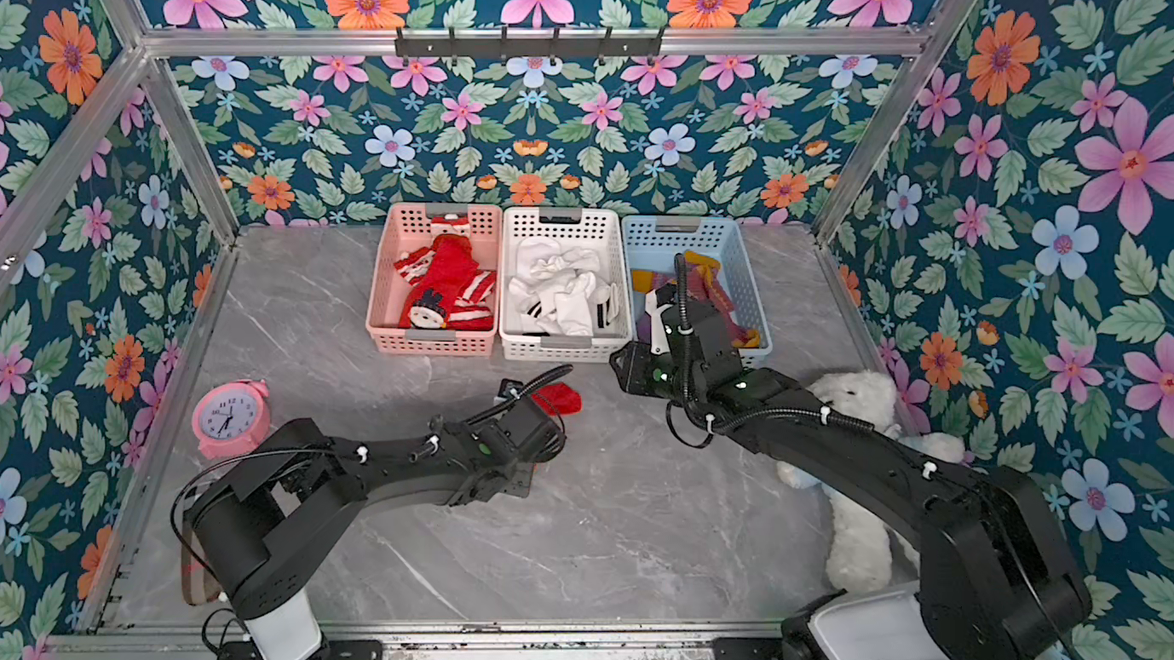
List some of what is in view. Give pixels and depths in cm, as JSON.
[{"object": "maroon sock yellow toe", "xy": [702, 271], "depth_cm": 107.2}, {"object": "white sock", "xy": [559, 289], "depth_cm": 105.1}, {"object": "pink plastic basket", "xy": [434, 292], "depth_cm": 106.0}, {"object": "white teddy bear", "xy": [864, 548], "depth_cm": 79.2}, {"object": "blue plastic basket", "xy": [721, 273], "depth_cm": 115.1}, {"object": "black hook rail", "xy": [610, 44], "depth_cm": 91.9}]
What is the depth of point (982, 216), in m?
0.87
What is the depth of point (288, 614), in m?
0.56
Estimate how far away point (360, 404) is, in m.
0.99
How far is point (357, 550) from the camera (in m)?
0.85
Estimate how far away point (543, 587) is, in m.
0.82
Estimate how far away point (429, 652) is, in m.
0.78
